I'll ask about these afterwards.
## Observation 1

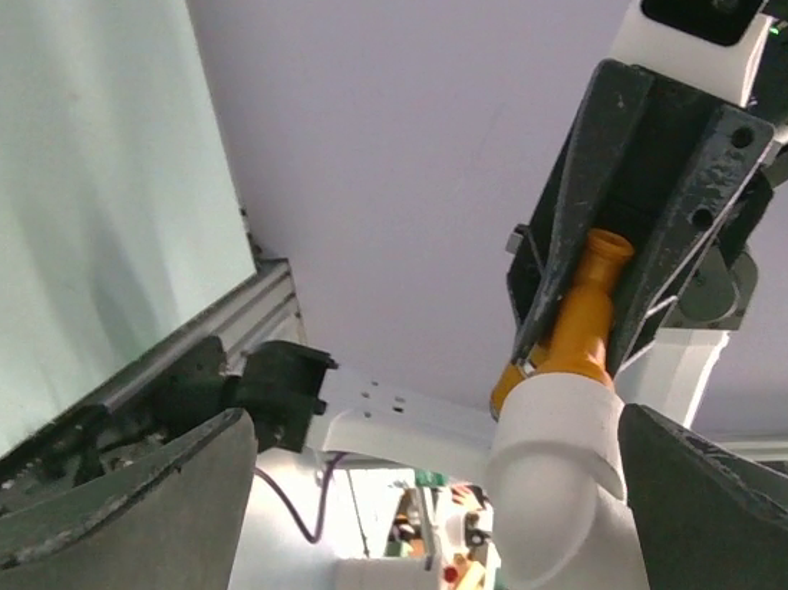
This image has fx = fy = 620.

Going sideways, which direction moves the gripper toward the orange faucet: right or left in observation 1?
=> right
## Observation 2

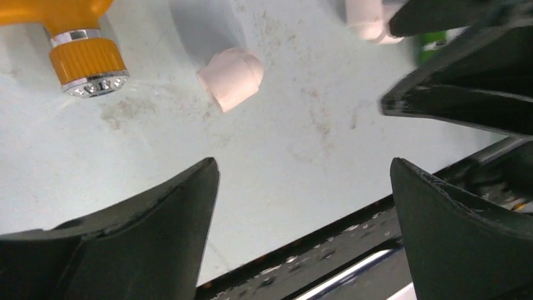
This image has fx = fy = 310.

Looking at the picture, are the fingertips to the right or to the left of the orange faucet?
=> right
